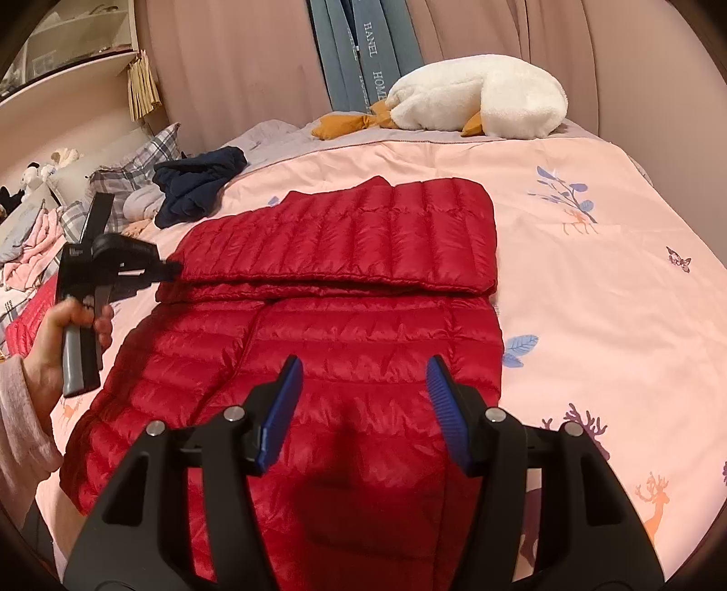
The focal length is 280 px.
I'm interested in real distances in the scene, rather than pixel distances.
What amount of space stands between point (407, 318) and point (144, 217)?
3.185ft

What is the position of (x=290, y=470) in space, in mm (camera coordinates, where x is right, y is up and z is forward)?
(-42, -100, 129)

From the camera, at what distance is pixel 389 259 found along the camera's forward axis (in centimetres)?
22.9

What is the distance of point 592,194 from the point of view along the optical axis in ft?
1.099

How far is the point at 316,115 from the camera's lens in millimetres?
1116

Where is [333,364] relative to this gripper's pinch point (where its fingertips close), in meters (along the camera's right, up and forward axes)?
(-0.023, -0.013, 0.055)

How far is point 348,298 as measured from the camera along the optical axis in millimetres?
233

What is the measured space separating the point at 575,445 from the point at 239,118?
1582 mm

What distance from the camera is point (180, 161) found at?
60.6 cm

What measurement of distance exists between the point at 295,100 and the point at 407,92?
2.521ft

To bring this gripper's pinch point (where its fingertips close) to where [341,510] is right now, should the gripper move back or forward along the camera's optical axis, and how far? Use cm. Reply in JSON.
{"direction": "back", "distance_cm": 2.0}

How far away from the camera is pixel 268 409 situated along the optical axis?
0.080 m

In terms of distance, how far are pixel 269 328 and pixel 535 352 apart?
212 millimetres

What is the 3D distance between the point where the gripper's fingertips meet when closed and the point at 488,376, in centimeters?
8.0

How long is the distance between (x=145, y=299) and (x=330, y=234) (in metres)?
0.368

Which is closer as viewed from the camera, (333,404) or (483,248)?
(333,404)

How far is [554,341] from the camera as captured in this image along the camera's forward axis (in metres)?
0.180

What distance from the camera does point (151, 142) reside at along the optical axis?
868 millimetres

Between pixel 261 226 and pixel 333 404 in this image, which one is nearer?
pixel 333 404

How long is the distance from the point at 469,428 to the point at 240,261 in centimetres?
26.2

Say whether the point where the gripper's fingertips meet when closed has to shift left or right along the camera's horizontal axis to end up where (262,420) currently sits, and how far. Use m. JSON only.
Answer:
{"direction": "left", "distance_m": 0.032}

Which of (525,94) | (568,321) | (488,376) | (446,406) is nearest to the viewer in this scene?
(446,406)

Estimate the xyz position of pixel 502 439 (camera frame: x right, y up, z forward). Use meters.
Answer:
(0.038, -0.042, 0.063)

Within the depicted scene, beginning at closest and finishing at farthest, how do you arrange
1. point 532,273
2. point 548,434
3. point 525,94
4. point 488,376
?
point 548,434 < point 488,376 < point 532,273 < point 525,94

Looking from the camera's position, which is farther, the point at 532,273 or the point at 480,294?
the point at 532,273

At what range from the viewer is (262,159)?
0.749 meters

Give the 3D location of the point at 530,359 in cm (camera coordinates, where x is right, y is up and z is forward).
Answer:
(12.1, -5.1, 17.5)
